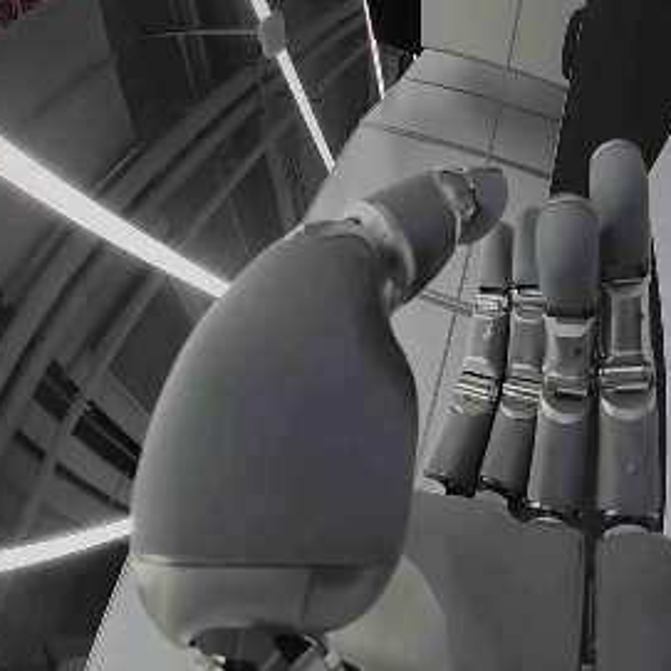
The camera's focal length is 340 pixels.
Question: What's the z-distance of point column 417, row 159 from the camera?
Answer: The camera sees point column 417, row 159 at a depth of 1.70 m.

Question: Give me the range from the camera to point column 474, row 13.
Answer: Looking through the camera, point column 474, row 13 is about 1.55 m away.

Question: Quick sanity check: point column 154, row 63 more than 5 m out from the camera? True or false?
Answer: False

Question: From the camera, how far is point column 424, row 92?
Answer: The range from the camera to point column 424, row 92 is 1.90 m.

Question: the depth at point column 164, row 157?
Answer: Measured from the camera, point column 164, row 157 is 1.91 m away.

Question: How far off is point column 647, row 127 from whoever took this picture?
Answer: The scene depth at point column 647, row 127 is 0.30 m.

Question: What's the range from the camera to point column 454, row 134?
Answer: Point column 454, row 134 is at a depth of 1.74 m.

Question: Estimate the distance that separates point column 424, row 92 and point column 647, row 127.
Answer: In the real scene, point column 424, row 92 and point column 647, row 127 are separated by 1.91 m, point to point.

